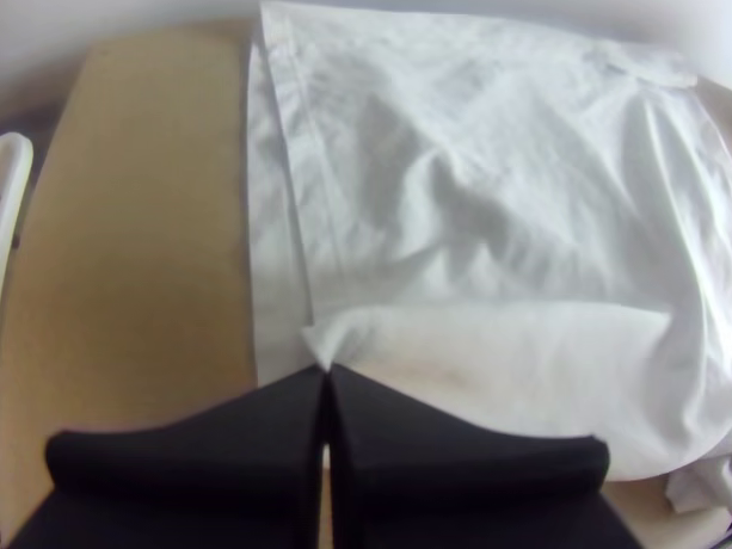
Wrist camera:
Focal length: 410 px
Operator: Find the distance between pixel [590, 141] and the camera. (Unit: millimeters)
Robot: Roughly 344 millimeters from the viewpoint.
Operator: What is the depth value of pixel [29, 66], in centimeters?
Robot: I'd say 44.8 centimeters.
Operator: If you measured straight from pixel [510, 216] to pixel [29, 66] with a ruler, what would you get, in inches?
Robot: 29.4 inches or so.
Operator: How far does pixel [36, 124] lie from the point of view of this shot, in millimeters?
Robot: Around 567 millimeters.
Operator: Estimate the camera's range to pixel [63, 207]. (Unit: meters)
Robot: I'd estimate 0.273 meters.
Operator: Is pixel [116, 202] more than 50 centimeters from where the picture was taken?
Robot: No
